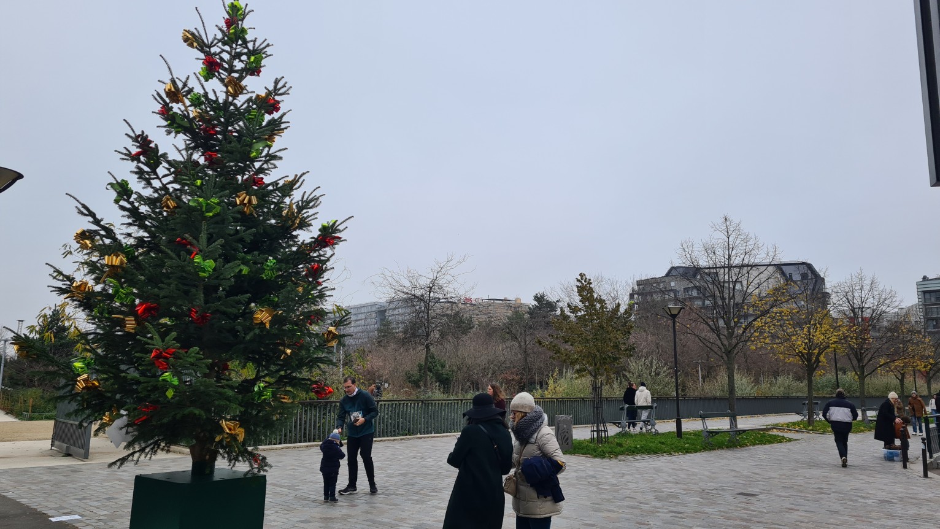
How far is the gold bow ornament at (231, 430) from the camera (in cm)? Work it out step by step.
Endpoints: (216, 437), (244, 437)
True size ≈ 25.5 cm
Apparent size = 244 − 216 = 28 px
Focal length ≈ 640 px
Distance from the camera = focal length × true size / apparent size = 640 × 25.5 / 28 = 582.9 cm
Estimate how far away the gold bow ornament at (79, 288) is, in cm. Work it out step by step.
Endpoints: (69, 289), (93, 289)
True size ≈ 22.1 cm
Apparent size = 93 − 69 = 24 px
Distance from the camera = focal length × true size / apparent size = 640 × 22.1 / 24 = 589.3 cm
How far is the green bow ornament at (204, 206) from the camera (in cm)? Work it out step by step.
Endpoints: (188, 203), (220, 204)
True size ≈ 29.7 cm
Apparent size = √((220 − 188)² + (204 − 203)²) = 32 px
Distance from the camera = focal length × true size / apparent size = 640 × 29.7 / 32 = 594.0 cm
